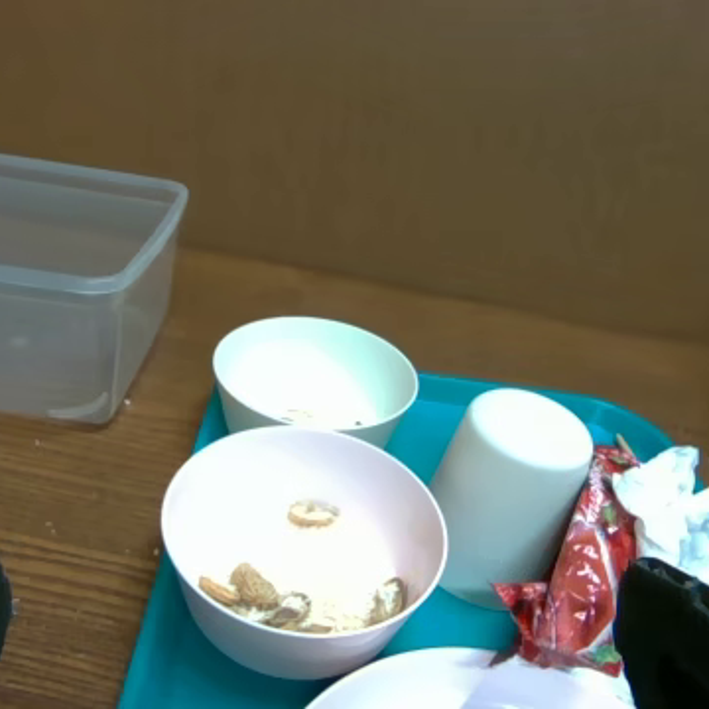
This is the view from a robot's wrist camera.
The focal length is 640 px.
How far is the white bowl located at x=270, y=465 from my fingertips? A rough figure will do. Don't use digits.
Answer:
Twenty-two centimetres.
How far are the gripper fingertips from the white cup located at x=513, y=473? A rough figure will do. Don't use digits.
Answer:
Twenty centimetres.
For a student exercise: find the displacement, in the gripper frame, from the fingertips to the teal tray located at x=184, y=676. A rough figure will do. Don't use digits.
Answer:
Five centimetres left, then fifteen centimetres down, then ten centimetres forward.
